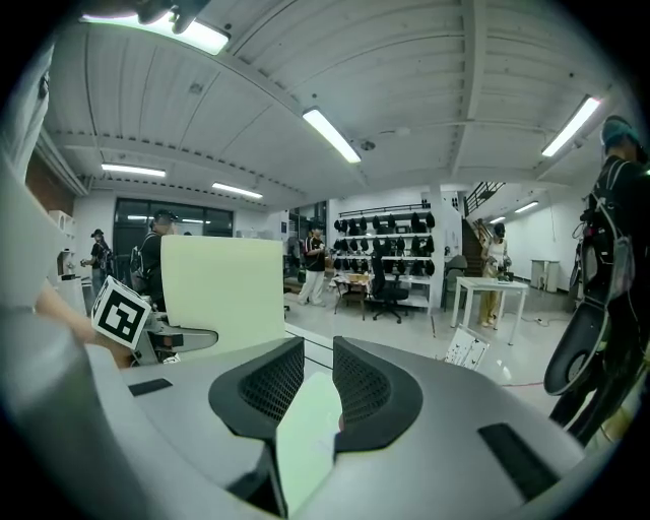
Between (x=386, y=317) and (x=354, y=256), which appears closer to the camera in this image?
(x=386, y=317)

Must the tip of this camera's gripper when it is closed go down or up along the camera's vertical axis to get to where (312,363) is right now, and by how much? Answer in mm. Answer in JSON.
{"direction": "down", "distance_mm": 219}

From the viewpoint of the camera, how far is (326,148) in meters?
2.290

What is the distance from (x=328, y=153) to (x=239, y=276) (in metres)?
2.939

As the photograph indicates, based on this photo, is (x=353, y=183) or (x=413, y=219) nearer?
(x=413, y=219)

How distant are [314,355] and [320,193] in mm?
4395

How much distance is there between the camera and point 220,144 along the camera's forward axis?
187.5 cm

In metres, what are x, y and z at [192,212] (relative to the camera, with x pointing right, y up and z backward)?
(-3.827, 1.468, -3.655)

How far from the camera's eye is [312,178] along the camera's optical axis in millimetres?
3376

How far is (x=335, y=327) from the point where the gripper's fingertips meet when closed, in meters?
2.255

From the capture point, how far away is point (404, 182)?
3.014 meters

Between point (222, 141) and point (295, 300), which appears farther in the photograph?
point (295, 300)

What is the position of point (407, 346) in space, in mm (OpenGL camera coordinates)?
(1016, -1001, -1548)

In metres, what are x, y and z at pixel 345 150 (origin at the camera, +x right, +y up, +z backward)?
(0.334, 1.551, -1.855)

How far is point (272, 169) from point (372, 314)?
3480 millimetres

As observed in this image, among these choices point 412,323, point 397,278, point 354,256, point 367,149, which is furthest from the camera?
point 354,256

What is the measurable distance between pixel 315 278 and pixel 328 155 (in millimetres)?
2364

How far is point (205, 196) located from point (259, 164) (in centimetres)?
237.8

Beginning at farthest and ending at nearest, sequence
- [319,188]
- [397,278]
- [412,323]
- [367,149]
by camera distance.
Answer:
1. [319,188]
2. [397,278]
3. [412,323]
4. [367,149]

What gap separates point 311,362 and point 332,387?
105 mm

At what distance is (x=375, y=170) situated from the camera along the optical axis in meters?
2.926

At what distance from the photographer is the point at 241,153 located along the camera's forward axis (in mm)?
2223

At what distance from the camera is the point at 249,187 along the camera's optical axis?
3.431 metres

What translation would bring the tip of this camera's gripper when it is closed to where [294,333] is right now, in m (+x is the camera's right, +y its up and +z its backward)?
(-0.096, -0.212, -0.431)

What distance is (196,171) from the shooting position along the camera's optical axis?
2.451 meters

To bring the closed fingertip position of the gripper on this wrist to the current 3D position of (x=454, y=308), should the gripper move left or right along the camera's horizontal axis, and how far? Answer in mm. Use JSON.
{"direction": "right", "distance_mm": 1952}

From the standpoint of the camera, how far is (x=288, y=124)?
5.533 ft
